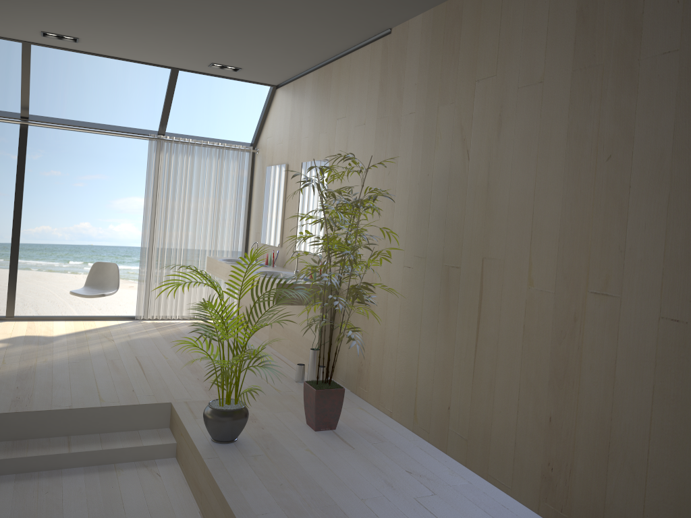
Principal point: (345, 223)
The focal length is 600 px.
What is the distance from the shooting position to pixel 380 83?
452 cm

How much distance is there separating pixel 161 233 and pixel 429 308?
4020 millimetres

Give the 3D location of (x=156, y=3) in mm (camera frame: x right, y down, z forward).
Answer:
(-1354, -1571, 4273)

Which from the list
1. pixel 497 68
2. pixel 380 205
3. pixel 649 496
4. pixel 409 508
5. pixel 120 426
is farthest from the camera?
pixel 380 205

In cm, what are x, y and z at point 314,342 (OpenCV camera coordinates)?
(-26, 99, 496)

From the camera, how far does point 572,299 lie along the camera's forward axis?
2.72 meters

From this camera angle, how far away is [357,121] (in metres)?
4.82

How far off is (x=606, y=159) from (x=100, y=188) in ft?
50.8

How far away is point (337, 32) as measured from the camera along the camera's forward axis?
4.60 m

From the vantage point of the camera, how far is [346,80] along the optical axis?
506 centimetres

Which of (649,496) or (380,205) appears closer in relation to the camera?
(649,496)

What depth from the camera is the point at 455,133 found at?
362cm

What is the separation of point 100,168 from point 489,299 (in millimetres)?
14862

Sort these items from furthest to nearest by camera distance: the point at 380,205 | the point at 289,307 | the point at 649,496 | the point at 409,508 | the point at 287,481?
the point at 289,307
the point at 380,205
the point at 287,481
the point at 409,508
the point at 649,496

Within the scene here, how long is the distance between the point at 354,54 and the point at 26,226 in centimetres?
1334

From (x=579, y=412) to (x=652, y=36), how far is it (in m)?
1.63

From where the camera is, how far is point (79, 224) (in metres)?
15.9

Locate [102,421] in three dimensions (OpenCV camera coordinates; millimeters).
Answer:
(-1557, 1271, 3833)

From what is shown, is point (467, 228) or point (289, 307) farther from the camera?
point (289, 307)

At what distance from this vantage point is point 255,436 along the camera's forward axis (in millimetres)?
3523

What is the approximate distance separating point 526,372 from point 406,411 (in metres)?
1.17

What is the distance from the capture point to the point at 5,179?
15.0 meters

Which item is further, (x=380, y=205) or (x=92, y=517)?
(x=380, y=205)
